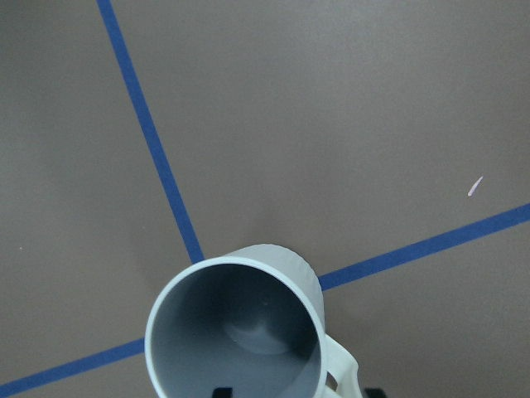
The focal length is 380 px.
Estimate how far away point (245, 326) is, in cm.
25.3
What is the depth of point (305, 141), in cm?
25.8
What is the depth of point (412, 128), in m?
0.25
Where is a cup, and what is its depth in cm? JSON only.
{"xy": [236, 323], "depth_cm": 25.3}
